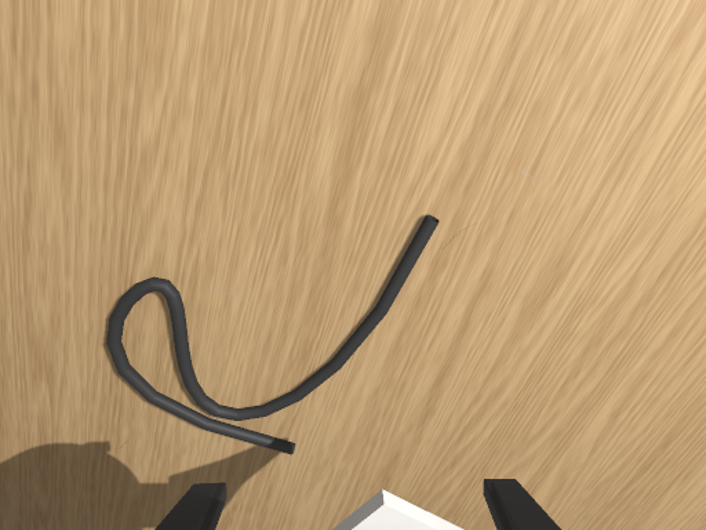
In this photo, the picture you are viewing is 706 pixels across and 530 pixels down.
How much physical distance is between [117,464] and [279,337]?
0.387ft

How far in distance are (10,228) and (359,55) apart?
14.5 centimetres

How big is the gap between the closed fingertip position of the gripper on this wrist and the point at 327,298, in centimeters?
8.6

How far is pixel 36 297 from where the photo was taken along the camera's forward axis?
0.647 ft

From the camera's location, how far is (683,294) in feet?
0.70

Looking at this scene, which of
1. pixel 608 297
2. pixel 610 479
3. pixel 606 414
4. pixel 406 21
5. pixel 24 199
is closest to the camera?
pixel 406 21

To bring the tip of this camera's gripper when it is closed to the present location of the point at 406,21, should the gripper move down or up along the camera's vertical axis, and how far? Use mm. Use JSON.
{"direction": "up", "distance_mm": 140}

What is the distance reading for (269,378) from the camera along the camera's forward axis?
22.5 centimetres

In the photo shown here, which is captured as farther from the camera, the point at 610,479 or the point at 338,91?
the point at 610,479

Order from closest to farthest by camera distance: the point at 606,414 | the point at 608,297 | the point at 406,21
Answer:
the point at 406,21
the point at 608,297
the point at 606,414

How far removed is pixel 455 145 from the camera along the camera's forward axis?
0.575ft

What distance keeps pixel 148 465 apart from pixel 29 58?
19.5 centimetres

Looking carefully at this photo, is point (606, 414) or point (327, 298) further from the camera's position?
point (606, 414)

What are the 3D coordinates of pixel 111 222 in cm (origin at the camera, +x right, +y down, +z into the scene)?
(-9.2, -1.6, 18.3)

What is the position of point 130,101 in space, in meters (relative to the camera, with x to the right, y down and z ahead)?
(-0.075, -0.055, 0.162)

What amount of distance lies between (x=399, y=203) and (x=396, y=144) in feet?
0.08

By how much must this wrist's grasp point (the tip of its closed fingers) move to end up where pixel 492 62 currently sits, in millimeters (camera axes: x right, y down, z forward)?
(47, -130, 28)

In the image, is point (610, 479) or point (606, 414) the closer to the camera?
point (606, 414)

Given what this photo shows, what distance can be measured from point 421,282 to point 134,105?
126 millimetres

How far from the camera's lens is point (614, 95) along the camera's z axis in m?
0.17

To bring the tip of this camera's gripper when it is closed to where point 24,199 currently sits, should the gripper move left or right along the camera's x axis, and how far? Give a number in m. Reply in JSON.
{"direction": "left", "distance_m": 0.121}

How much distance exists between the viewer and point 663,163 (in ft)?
0.60

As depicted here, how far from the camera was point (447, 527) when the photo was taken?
28.2 centimetres

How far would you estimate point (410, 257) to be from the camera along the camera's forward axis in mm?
191

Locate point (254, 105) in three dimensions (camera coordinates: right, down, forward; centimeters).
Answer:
(-3.4, -5.5, 16.5)

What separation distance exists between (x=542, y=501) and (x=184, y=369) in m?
0.22

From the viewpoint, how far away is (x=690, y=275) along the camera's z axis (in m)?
0.21
